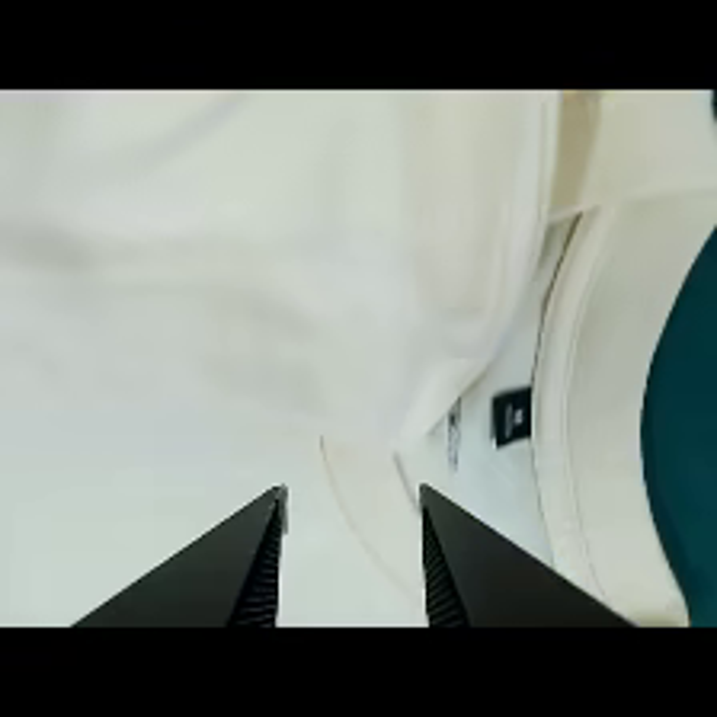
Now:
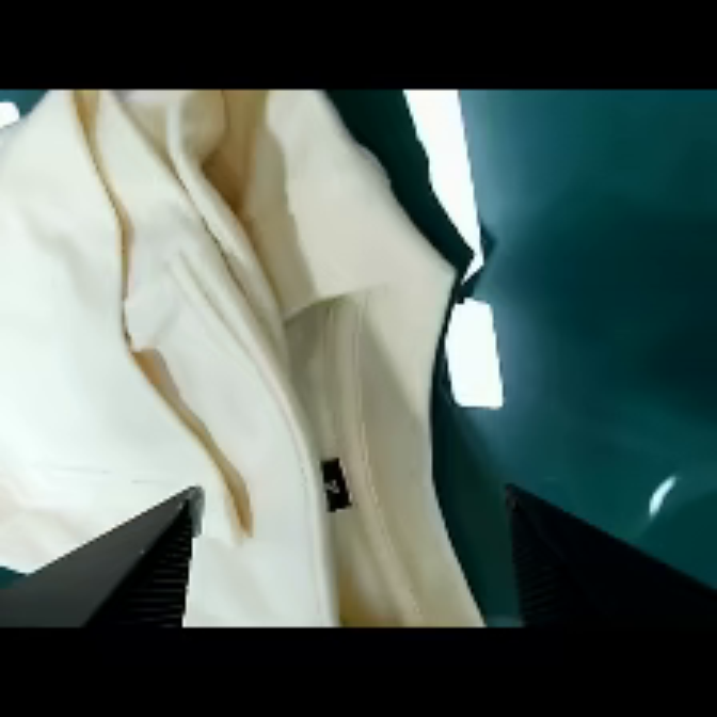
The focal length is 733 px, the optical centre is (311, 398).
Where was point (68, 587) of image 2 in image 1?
on the gripper
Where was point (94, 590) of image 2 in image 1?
on the gripper
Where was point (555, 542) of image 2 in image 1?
on the gripper
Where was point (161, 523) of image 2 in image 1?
on the gripper
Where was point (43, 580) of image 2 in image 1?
on the gripper
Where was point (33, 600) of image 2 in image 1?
on the gripper
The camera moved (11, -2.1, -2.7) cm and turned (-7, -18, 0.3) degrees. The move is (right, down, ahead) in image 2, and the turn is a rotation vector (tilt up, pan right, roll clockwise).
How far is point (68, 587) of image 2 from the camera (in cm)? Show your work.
In image 1: it moves with the camera, so can't triangulate
Estimated depth ~ 11.5 cm
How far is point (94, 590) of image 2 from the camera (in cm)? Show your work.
In image 1: it moves with the camera, so can't triangulate
Estimated depth ~ 11.6 cm
